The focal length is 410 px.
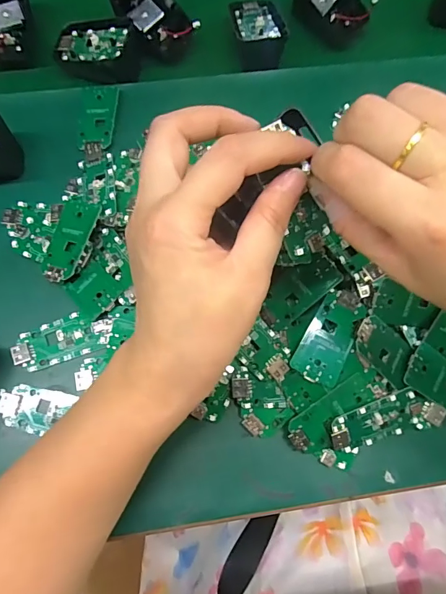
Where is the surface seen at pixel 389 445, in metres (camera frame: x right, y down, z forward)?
(0.114, 0.101, 0.281)

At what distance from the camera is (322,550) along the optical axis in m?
0.301

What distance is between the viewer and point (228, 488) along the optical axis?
279 mm

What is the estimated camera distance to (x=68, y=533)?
203 mm

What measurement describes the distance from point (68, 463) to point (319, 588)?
0.691ft

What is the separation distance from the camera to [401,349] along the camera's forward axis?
280 mm

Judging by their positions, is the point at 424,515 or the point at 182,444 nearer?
the point at 182,444

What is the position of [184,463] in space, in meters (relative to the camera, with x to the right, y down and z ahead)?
(-0.026, 0.112, 0.277)

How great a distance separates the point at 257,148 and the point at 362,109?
4.0cm

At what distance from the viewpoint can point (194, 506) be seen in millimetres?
273

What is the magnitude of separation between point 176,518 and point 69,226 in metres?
0.216

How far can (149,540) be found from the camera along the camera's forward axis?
44.9 centimetres

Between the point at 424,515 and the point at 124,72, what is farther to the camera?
the point at 124,72

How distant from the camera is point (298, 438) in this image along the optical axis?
0.273 metres

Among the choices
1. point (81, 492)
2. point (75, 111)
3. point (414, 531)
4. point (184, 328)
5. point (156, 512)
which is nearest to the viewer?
point (184, 328)

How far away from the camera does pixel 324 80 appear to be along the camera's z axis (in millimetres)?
365

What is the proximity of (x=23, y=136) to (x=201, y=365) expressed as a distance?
28.2cm

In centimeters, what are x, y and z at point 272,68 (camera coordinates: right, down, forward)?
(4.3, -19.9, 35.7)

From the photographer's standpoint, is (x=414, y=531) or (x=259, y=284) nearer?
(x=259, y=284)

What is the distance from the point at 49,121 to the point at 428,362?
35.0 centimetres

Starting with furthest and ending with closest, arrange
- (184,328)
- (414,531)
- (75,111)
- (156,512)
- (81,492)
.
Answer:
1. (75,111)
2. (414,531)
3. (156,512)
4. (81,492)
5. (184,328)

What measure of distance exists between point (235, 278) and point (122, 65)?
0.285 metres

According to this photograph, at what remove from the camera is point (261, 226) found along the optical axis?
17.8cm
